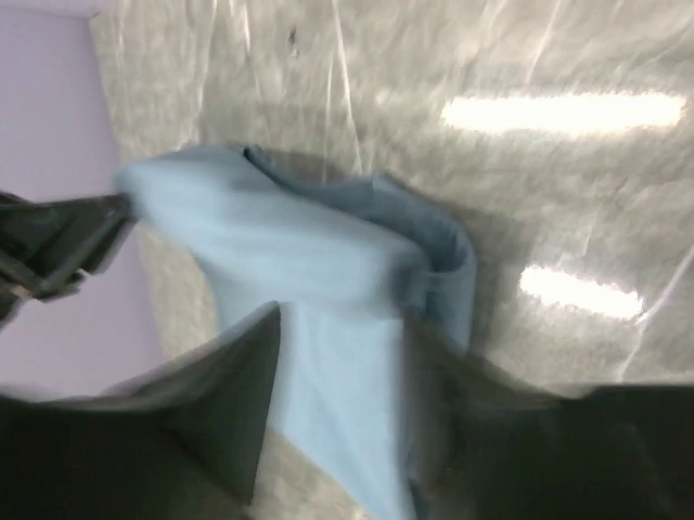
Q1. How much farther than the spot at pixel (217,417) is the spot at pixel (501,233) from the camera? Roughly is fine.
A1. 11 centimetres.

Q2. How much farther than the spot at pixel (312,185) is the spot at pixel (101,377) from the camera? Roughly is fine.
A2. 47 centimetres.

